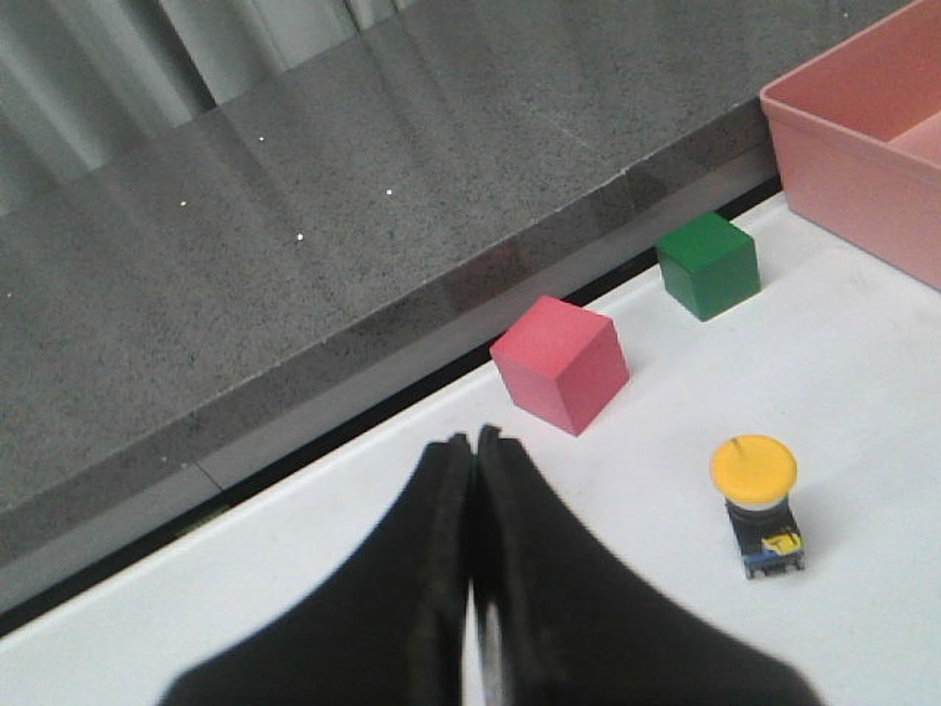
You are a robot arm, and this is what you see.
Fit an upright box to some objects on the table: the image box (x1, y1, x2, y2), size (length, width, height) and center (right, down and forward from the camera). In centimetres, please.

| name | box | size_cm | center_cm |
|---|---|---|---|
| yellow and black bottle | [712, 435, 804, 578] | [3.5, 3.5, 7.5] | [14.4, 7.9, 36.3] |
| pink cube | [490, 296, 629, 435] | [6.3, 6.0, 5.9] | [6.2, 1.2, 48.8] |
| green cube | [656, 213, 760, 321] | [5.4, 4.5, 5.0] | [16.7, -5.7, 51.1] |

